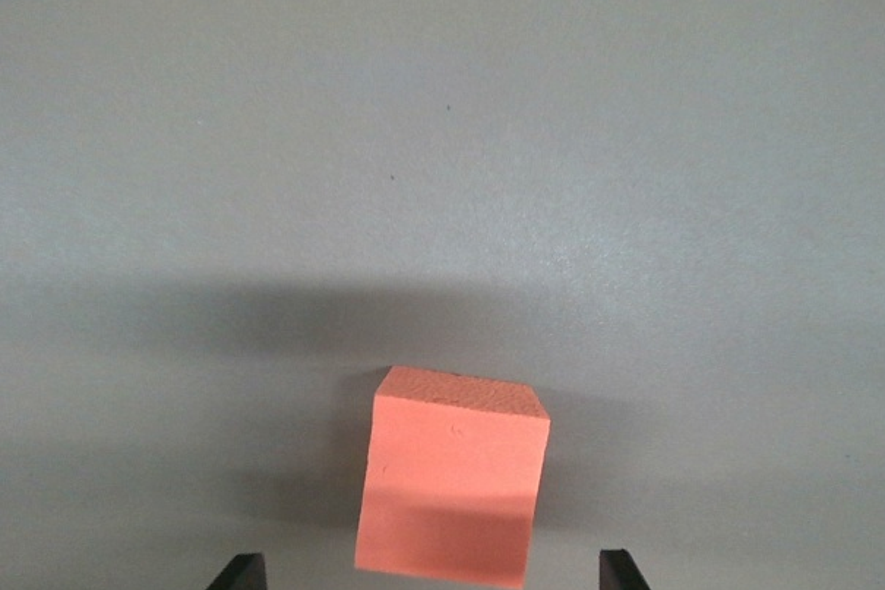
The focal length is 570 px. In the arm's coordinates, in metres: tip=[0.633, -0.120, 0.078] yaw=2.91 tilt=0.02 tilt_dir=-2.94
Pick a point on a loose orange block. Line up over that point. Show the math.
Loose orange block: pixel (455, 473)
Going straight down, the gripper lands at: (437, 521)
Gap right in the picture ~ 0.007 m
Gap up in the picture ~ 0.016 m
Picture right, in the arm's axes = (cos(yaw), sin(yaw)) = (cos(2.91), sin(2.91)) = (-0.973, 0.230)
Picture up, in the arm's axes = (-sin(yaw), cos(yaw)) = (-0.230, -0.973)
Move = gap right * picture right + gap up * picture up = 0.007 * (-0.973, 0.230) + 0.016 * (-0.230, -0.973) = (-0.010, -0.014) m
Goal = tip + move = (0.633, -0.120) + (-0.010, -0.014) = (0.623, -0.134) m
Length of the move = sqrt((-0.010)**2 + (-0.014)**2) = 0.017 m
Already lined up (within 0.02 m)? 0.017 < 0.02, so yes
